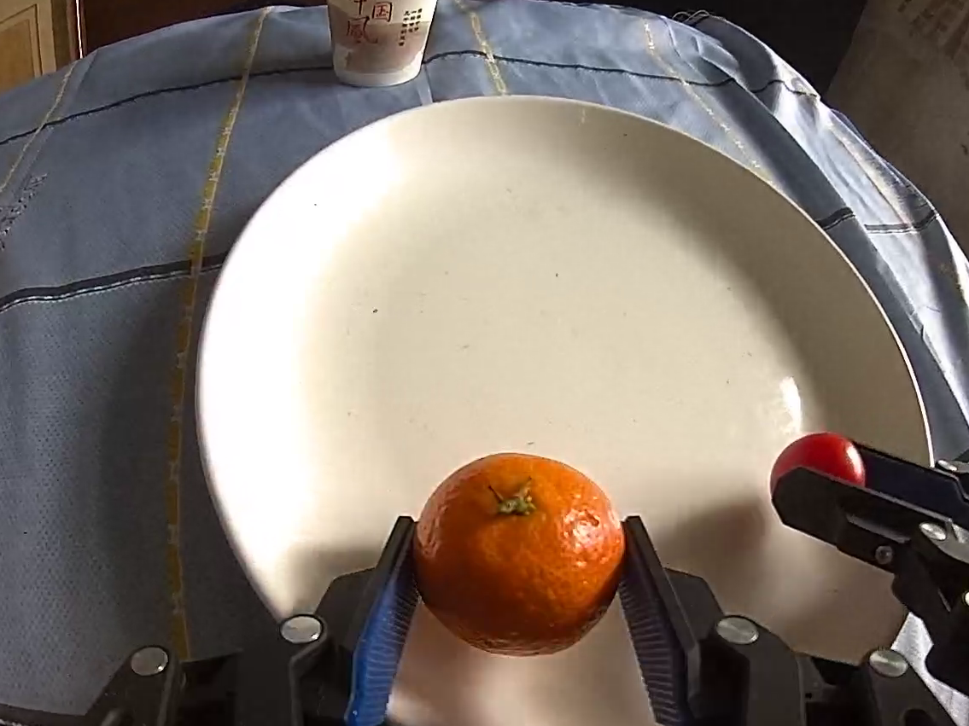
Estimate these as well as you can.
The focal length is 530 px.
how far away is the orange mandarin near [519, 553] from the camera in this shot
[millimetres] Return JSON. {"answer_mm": 94}
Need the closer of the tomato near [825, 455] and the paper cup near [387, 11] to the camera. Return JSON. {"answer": "tomato"}
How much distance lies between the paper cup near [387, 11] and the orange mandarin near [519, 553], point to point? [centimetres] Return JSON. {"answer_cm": 26.6}
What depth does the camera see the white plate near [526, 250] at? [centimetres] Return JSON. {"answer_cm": 19.9}
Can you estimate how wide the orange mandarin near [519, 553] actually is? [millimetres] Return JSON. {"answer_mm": 42}
